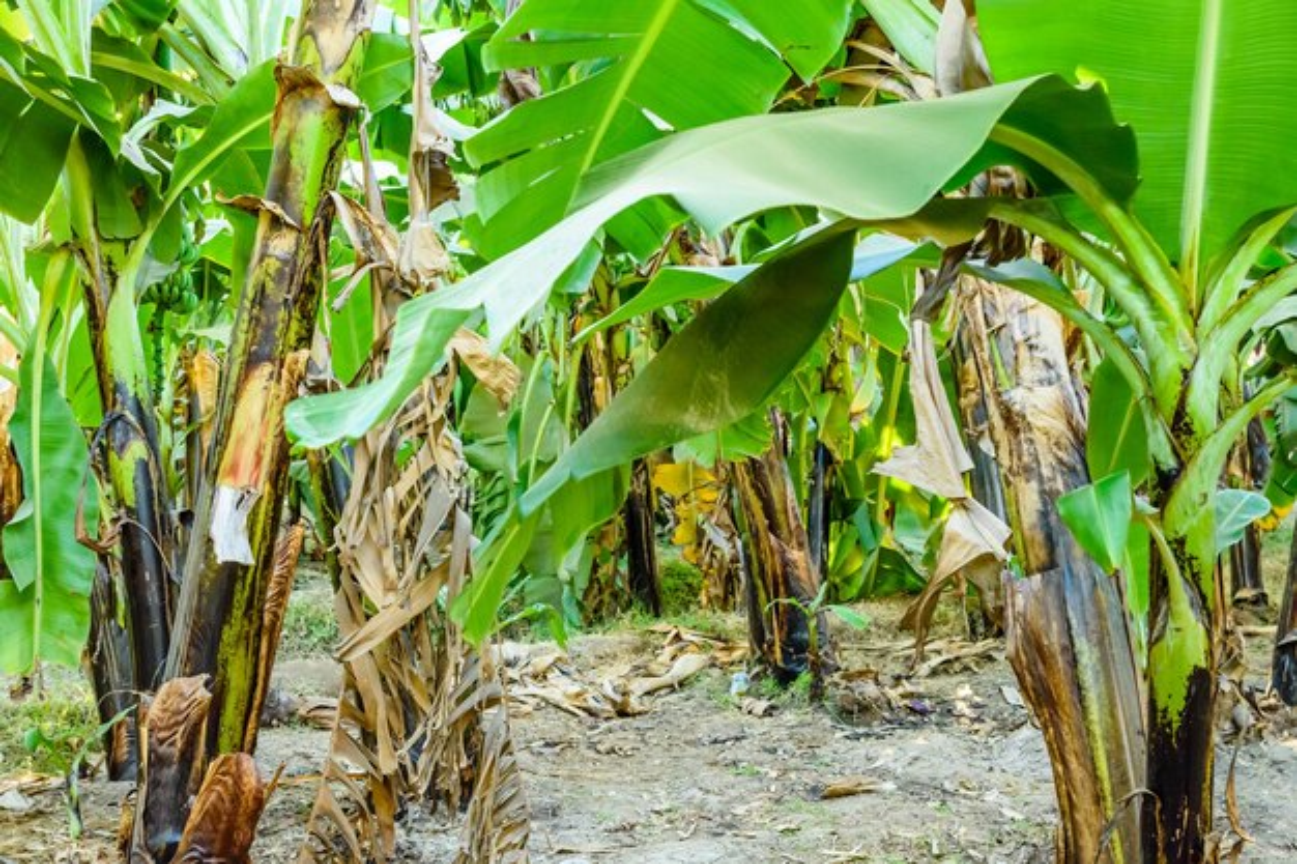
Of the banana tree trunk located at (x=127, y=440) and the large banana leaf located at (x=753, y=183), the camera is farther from the banana tree trunk.
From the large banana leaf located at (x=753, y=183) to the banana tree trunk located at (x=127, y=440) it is 221 cm.
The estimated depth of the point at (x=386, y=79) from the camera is 429 cm.
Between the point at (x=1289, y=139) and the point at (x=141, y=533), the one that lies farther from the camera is the point at (x=141, y=533).
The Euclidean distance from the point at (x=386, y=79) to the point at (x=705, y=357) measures 163 cm.
